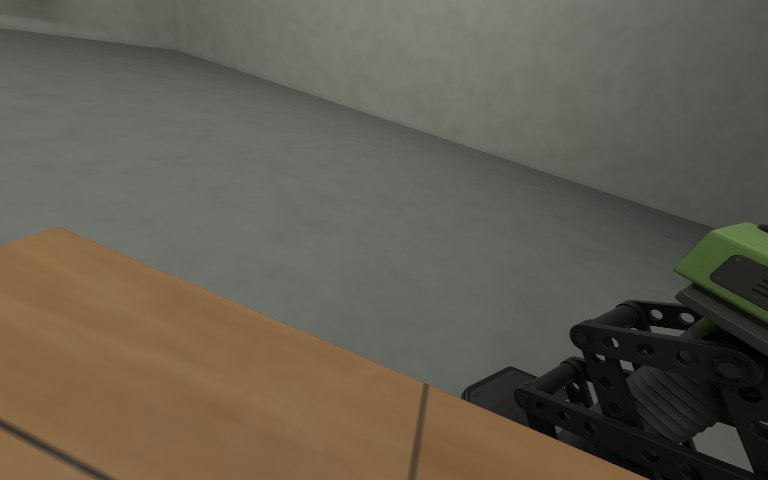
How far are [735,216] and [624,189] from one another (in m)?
1.828

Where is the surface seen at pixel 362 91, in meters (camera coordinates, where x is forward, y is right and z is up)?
(5.677, -0.432, 2.984)

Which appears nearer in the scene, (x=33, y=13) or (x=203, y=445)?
(x=203, y=445)

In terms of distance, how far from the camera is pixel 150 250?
4.209 ft

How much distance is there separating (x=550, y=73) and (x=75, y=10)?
783.2 cm

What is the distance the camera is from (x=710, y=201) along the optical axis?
4976 millimetres

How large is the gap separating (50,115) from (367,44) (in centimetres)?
470.6

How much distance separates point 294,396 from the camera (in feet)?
0.598

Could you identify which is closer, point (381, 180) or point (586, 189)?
point (381, 180)

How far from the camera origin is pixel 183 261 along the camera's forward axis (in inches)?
50.36

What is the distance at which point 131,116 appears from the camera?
2513 millimetres

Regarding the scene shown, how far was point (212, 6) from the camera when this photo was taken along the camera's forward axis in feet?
18.699

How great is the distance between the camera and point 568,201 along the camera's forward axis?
4018mm

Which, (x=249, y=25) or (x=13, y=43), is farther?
(x=249, y=25)

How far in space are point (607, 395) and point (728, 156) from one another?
22.480ft

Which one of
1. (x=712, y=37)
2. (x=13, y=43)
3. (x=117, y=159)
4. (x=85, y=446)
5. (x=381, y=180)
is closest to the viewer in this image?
(x=85, y=446)

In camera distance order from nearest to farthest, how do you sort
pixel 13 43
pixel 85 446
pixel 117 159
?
pixel 85 446 < pixel 117 159 < pixel 13 43

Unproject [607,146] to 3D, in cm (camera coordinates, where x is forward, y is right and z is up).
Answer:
(501.0, 396.3, 165.8)

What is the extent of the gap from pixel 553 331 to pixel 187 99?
171.02 inches

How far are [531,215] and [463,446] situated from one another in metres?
3.313

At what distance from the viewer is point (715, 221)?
5091 mm

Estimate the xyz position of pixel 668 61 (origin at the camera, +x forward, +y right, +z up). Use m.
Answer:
(4.316, 4.346, 2.727)

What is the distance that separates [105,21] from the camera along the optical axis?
16.245 ft
